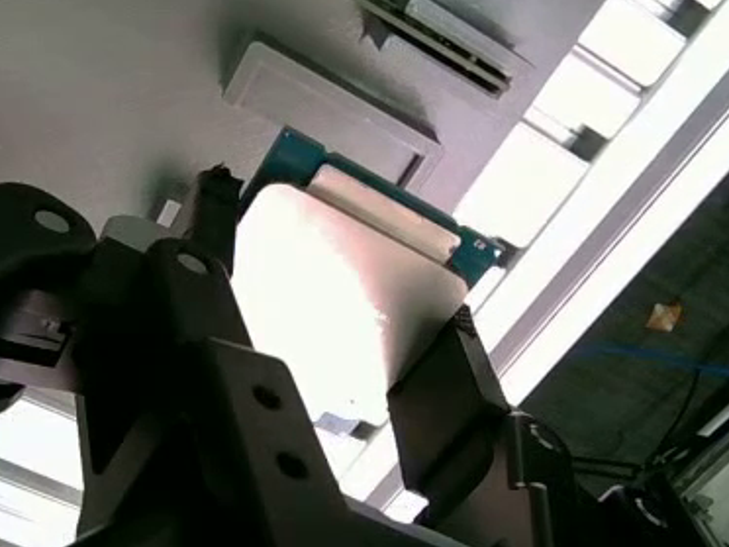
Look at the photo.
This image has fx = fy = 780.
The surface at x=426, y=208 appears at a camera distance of 6 in.
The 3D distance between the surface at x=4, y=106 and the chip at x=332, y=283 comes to 5 in.
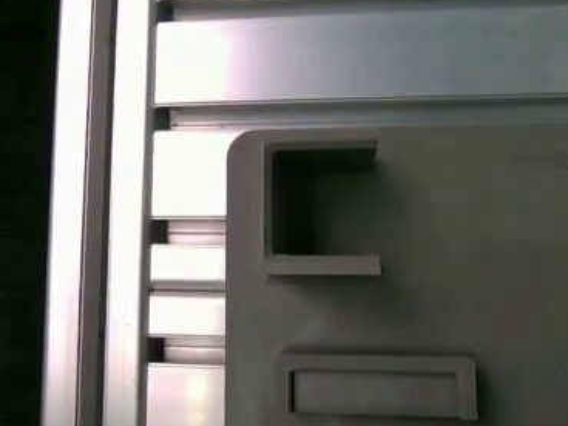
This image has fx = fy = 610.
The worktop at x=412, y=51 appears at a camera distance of 8 in.
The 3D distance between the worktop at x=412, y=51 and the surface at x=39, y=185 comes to 38 in.
